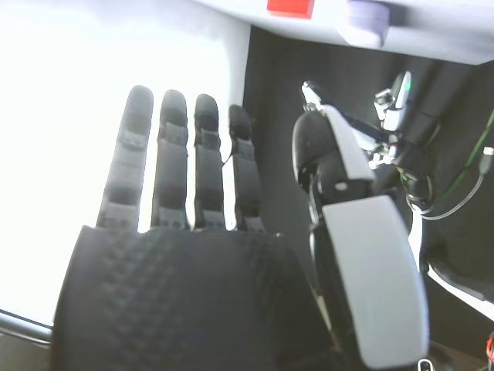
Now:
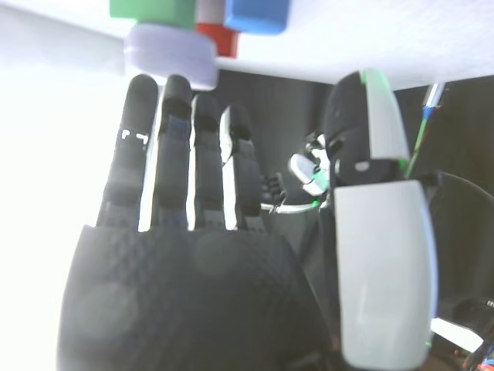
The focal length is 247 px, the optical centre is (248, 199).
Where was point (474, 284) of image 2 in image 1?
out of view
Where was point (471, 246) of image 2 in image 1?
out of view
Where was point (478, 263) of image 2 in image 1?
out of view
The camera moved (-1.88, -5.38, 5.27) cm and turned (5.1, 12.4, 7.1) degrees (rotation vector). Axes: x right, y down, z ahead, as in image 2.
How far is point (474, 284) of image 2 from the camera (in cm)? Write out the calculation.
Match in image 1: out of view, so can't triangulate
Estimated depth ≈ 79.4 cm
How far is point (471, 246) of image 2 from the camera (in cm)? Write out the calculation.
Match in image 1: out of view, so can't triangulate
Estimated depth ≈ 77.1 cm
